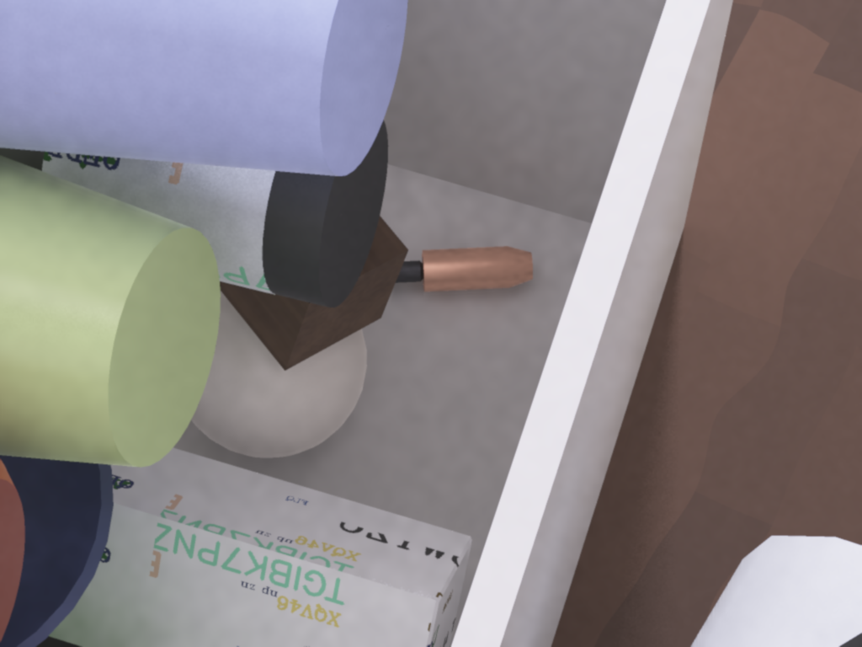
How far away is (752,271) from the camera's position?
842 mm

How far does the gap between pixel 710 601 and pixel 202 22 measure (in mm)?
270

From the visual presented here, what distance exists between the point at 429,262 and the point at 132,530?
13.8 cm

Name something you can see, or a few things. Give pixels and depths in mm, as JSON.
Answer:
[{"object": "plug", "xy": [469, 269], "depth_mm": 824}]

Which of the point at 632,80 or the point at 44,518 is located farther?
the point at 632,80

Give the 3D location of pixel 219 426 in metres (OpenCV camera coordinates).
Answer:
(-0.059, 0.029, 0.776)

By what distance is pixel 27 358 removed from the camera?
632mm

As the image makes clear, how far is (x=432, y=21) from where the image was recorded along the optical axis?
30.34 inches

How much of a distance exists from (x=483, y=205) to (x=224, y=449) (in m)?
0.111

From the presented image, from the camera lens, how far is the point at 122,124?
0.625 meters

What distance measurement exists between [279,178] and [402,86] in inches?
5.07

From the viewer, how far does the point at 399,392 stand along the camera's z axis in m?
0.819

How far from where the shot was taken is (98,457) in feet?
2.126

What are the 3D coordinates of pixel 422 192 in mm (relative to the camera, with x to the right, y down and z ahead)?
(-3, -40, 848)

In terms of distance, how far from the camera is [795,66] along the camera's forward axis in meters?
0.873

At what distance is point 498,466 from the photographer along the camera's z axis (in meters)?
0.809
